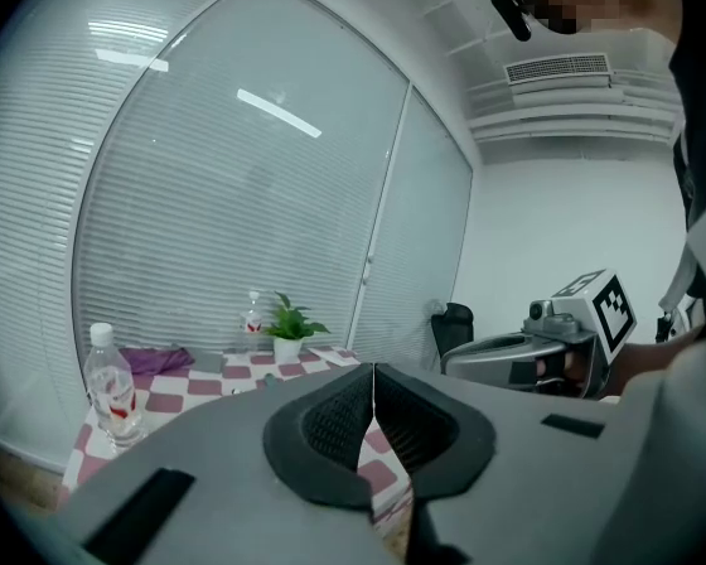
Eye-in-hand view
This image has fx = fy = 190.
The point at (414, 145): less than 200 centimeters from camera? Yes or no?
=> yes
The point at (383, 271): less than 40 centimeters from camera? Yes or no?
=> no
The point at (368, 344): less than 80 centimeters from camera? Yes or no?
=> no
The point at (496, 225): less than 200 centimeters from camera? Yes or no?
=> yes
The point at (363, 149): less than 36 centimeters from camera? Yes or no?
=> no
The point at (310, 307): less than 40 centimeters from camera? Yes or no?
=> no
